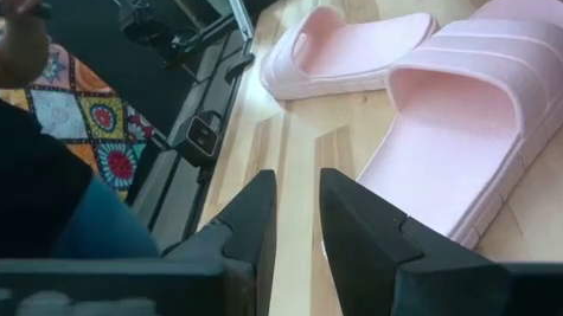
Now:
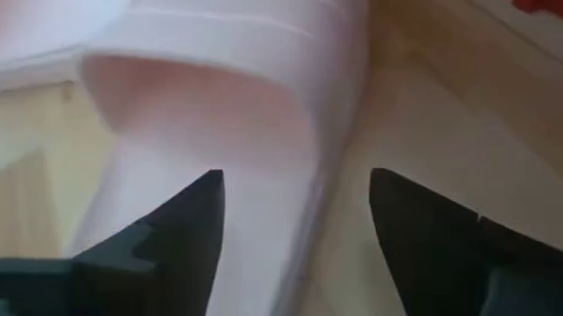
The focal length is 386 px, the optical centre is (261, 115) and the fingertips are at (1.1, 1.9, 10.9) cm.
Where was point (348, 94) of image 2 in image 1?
[551, 98]
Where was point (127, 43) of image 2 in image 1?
[417, 61]
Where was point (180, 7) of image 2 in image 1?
[449, 46]
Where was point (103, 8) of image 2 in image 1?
[396, 48]
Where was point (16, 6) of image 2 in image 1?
[339, 46]
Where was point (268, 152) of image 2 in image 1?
[491, 126]
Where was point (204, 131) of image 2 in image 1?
[452, 115]
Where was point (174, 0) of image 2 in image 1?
[446, 42]
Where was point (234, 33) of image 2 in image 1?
[479, 60]
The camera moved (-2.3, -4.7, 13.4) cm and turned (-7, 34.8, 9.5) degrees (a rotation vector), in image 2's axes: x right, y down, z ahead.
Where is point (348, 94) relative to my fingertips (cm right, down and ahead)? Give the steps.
In image 1: (551, 98)
Lens distortion: small
Corrected for the turn = (551, 98) rotated by (7, -34.8, -9.5) degrees = (269, 36)
Shift in x = 269 - 348 = -79 px
Pixels from centre = 269 - 261 = 8 px
Depth = (focal length * move right - pixels from centre * move ahead) / shift = (386 * (-2.3) - 8 * 13.4) / (-79) = (-887.8 - 107.2) / (-79) = -995 / (-79) = 12.6 cm
Right of the camera = (x - centre x) * depth / focal length = (348 - 261) * 12.6 / 386 = 2.8 cm
Down from the camera = (y - centre y) * depth / focal length = (94 - 115) * 12.6 / 386 = -0.7 cm
From the fingertips = (right, down, depth) - fingertips = (2.8, -0.7, 12.6) - (1.1, 1.9, 10.9) = (1.7, -2.6, 1.7) cm
If I closed now, would that point be between the fingertips? no
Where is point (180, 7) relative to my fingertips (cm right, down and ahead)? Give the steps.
In image 1: (449, 46)
Lens distortion: small, but the parallax is too slight for a reliable depth
Depth ~ 14.1 cm
Right of the camera = (x - centre x) * depth / focal length = (180 - 261) * 14.1 / 386 = -3.0 cm
Down from the camera = (y - centre y) * depth / focal length = (7 - 115) * 14.1 / 386 = -3.9 cm
From the fingertips = (right, down, depth) - fingertips = (-3.0, -3.9, 14.1) - (1.1, 1.9, 10.9) = (-4.1, -5.8, 3.2) cm
If I closed now, would that point be between the fingertips? no
